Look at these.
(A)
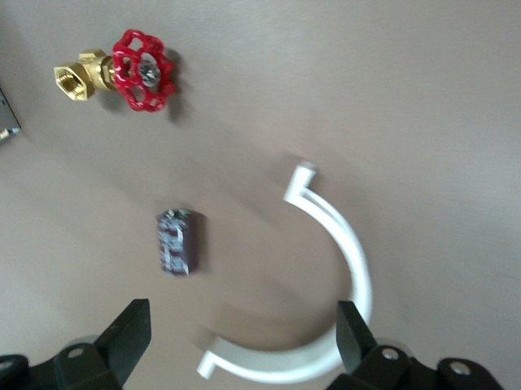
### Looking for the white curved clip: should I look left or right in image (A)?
right

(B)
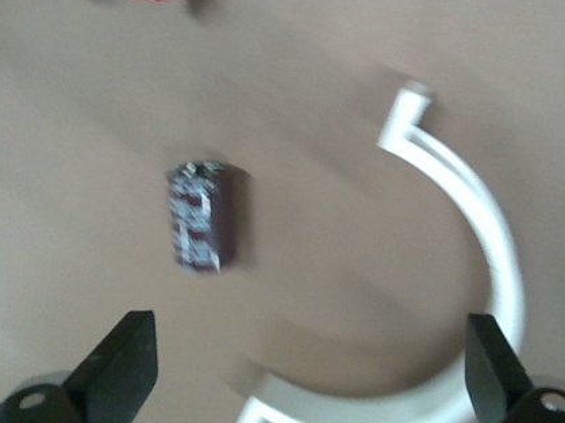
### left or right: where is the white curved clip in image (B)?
right

